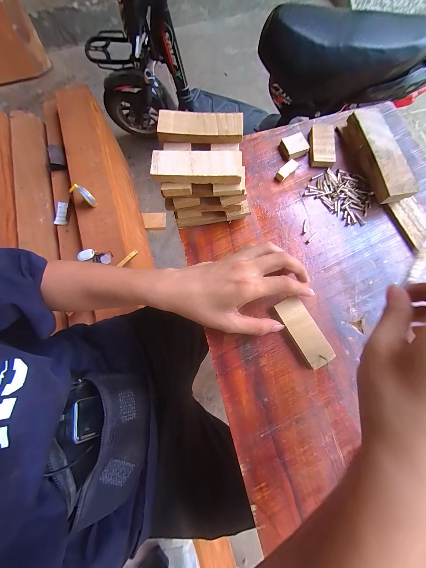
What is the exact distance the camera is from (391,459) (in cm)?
12.1

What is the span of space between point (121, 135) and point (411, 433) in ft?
6.511

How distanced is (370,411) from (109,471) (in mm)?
372

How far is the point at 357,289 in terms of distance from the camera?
0.873 feet

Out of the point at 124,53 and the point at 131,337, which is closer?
the point at 131,337

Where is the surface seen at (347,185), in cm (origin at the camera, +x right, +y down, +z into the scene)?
(20.0, -14.6, 30.3)

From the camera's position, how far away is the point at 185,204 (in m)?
0.257

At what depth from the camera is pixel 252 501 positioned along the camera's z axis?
0.713ft

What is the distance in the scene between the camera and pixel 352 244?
0.281m

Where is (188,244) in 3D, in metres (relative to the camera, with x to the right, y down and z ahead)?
(-0.035, -0.056, 0.288)

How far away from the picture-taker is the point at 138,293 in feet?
0.792

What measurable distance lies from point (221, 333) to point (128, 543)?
0.374 metres

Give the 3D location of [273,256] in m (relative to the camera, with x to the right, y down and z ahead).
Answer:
(0.067, -0.030, 0.227)

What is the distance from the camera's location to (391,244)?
0.282 metres

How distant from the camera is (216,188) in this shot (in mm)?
228

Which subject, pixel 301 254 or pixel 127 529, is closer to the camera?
pixel 301 254

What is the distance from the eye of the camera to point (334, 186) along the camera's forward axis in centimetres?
30.3

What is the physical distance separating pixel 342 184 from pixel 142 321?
445 millimetres

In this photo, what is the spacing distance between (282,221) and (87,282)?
279 millimetres

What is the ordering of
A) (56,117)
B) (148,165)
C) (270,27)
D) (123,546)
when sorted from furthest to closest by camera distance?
(148,165) > (56,117) > (270,27) > (123,546)

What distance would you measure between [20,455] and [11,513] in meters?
0.046

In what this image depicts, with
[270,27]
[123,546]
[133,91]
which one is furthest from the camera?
[133,91]

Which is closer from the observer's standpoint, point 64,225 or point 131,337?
point 131,337
